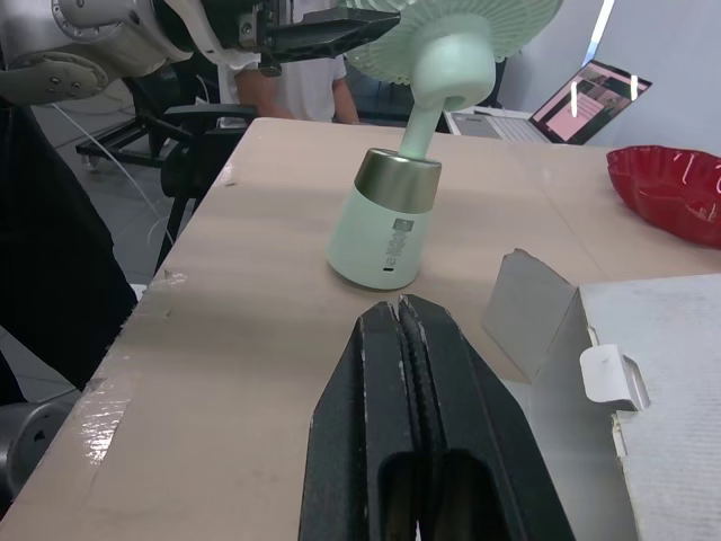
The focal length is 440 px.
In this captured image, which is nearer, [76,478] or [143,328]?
[76,478]

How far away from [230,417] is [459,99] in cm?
20.6

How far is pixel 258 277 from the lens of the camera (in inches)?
12.26

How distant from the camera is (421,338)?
0.072 meters

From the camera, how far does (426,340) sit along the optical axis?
70 mm

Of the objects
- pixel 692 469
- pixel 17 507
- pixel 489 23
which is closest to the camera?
pixel 692 469

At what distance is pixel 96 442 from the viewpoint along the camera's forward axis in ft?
0.643

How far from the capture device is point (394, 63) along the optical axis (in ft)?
0.824

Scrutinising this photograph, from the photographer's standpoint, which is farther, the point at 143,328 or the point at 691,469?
the point at 143,328

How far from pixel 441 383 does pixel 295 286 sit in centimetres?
25.2

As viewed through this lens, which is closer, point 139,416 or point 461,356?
point 461,356

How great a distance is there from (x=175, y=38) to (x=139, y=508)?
0.226 m

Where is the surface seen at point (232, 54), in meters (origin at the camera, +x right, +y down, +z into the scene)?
(-0.068, -0.115, 0.230)

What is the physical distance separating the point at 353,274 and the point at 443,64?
0.144 meters

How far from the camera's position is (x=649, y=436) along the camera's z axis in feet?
0.402

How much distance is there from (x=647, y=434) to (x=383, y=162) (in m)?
0.198

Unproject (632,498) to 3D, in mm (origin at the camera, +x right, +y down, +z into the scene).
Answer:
(69, 58, 112)

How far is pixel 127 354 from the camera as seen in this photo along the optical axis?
0.790 feet

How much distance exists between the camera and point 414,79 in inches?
9.69

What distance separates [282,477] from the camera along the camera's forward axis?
0.192 metres

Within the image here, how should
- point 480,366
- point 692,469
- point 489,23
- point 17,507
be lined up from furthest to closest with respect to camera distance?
point 489,23, point 17,507, point 692,469, point 480,366

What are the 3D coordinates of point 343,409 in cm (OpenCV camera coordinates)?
(-0.3, 2.0, 6.4)

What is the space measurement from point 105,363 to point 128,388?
0.080ft
